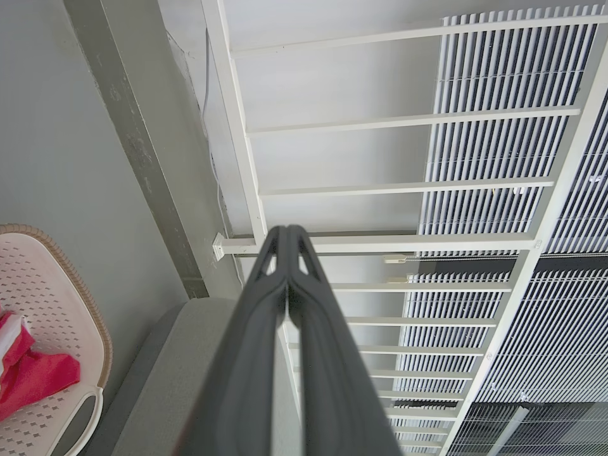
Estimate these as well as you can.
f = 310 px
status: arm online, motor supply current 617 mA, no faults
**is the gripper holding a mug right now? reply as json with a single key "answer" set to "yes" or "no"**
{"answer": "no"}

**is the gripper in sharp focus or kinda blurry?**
kinda blurry

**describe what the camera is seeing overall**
the view is turned sideways, with a dark gripper in the middle and a white frame of bars in front of a pale wall and slatted blinds. at the lower left there's a light perforated basket with some red and white fabric in it, next to a grey rounded surface.

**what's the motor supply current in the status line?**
the motor supply current is 617 mA.

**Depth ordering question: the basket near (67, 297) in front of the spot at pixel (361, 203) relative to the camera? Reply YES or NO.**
YES

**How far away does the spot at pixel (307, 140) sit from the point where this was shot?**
About 101.7 centimeters.

